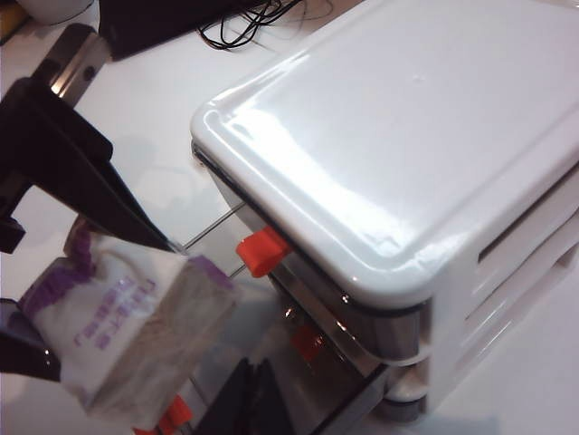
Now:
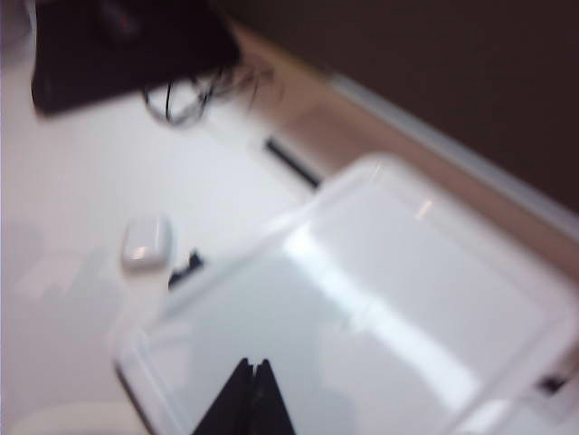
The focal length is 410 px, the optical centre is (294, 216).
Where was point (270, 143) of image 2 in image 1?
hidden
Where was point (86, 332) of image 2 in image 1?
[167, 219]
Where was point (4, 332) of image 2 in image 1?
hidden
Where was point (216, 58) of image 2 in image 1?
out of view
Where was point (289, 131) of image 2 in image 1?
hidden
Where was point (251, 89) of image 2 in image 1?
[301, 8]
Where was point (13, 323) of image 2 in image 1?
hidden
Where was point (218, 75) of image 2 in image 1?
[268, 2]
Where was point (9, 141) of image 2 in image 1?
hidden
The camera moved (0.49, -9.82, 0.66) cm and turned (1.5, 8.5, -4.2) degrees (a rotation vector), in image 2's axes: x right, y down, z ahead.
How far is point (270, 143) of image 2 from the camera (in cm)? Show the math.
In image 1: hidden, so can't triangulate
Depth by eye ≈ 49.3 cm
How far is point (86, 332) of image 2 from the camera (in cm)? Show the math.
In image 1: (167, 219)
Lens distortion: small
With the camera's turn undone = (167, 219) rotated by (-1.5, -8.5, 4.2) degrees = (96, 218)
Shift in y = 218 − 332 = -114 px
Pixels from centre = 218 − 216 = 2 px
Depth = (focal length × move down − pixels from centre × move ahead) / shift = (410 × (-9.82) − 2 × 0.66) / (-114) = (-4026.2 − 1.32) / (-114) = -4027.52 / (-114) = 35.3 cm
